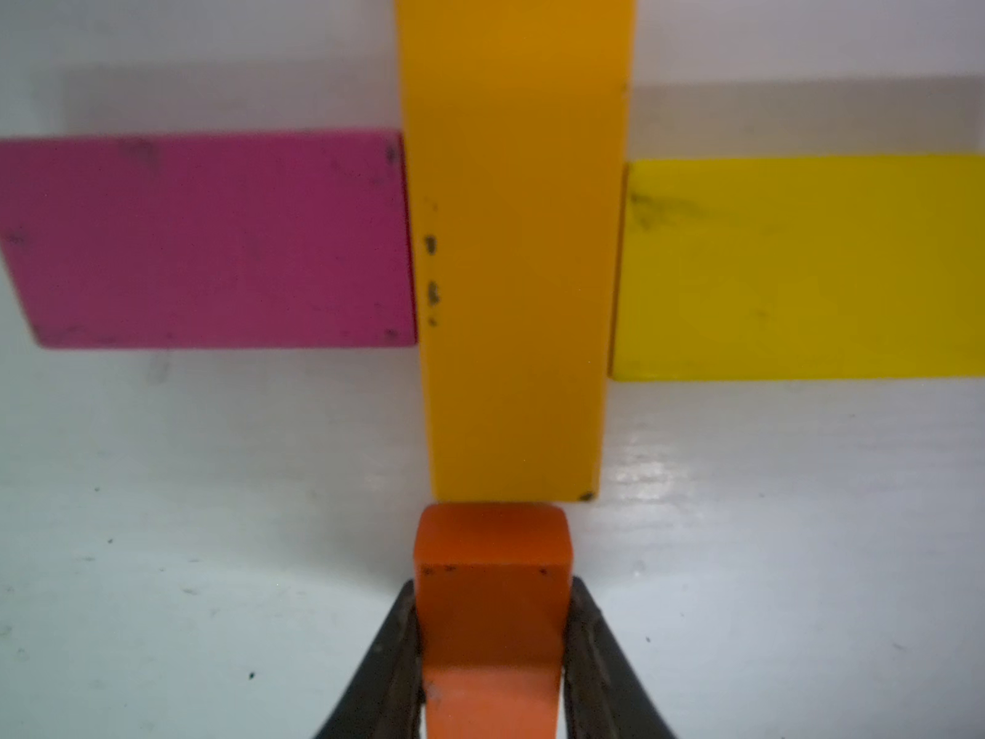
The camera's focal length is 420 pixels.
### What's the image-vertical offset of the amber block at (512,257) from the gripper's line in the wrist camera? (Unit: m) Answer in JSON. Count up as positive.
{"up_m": 0.074}

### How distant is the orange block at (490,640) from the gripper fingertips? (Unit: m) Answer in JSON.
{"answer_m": 0.015}

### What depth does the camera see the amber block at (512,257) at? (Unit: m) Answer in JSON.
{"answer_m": 0.058}

